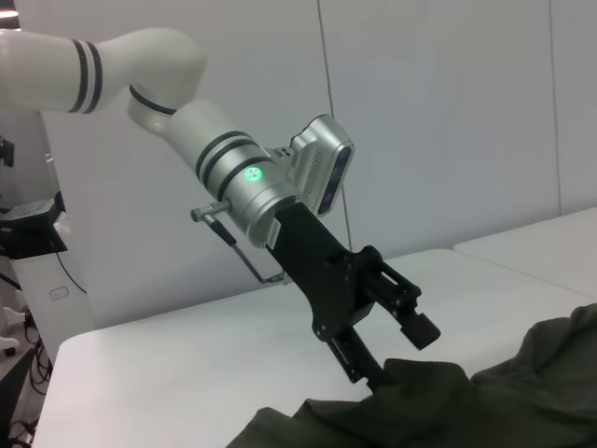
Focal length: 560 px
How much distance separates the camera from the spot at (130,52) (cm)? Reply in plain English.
It's 47.2 cm away.

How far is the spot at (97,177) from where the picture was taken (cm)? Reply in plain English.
75.8 cm from the camera.

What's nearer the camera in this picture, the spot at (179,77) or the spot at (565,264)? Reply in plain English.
The spot at (179,77), by the look of it.

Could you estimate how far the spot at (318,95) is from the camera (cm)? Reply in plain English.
82.3 cm from the camera.

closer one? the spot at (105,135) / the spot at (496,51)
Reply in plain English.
The spot at (105,135).

